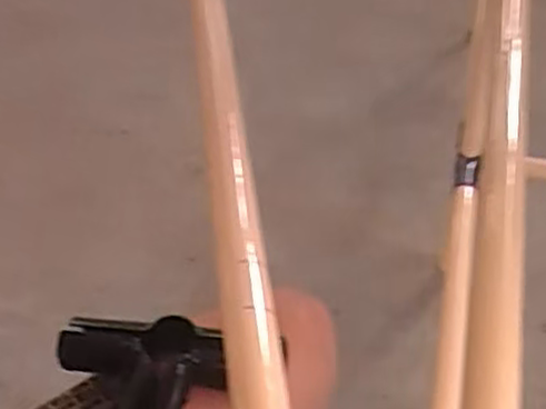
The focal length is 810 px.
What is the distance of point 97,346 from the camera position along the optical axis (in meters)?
0.476

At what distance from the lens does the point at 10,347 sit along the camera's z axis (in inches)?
45.71

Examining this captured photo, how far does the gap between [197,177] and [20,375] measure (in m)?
0.419

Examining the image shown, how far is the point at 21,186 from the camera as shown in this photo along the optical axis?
5.095ft

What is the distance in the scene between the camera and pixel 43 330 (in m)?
1.169

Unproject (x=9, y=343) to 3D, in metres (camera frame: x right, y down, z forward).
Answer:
(-0.381, 0.202, 1.168)

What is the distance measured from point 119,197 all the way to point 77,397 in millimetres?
1030

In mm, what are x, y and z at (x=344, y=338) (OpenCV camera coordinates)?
(103, 194, 1161)

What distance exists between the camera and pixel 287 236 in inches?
45.73

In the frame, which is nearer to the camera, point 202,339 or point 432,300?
point 202,339

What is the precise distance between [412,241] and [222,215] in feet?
2.669

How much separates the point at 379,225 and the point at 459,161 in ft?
0.511

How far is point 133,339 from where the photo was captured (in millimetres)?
469

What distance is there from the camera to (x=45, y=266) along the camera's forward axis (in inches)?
59.09

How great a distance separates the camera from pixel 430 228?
1.193 metres

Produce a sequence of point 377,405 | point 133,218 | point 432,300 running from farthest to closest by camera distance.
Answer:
point 133,218 → point 432,300 → point 377,405

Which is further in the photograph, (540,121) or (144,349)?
(540,121)

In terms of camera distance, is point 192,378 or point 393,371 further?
point 393,371

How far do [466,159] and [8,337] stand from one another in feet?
2.298

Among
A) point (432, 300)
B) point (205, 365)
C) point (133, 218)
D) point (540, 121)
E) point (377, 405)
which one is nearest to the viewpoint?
point (205, 365)

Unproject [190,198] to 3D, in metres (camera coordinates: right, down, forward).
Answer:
(-0.137, -0.010, 1.350)

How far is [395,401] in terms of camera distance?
3.167ft

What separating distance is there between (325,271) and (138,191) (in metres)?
0.433
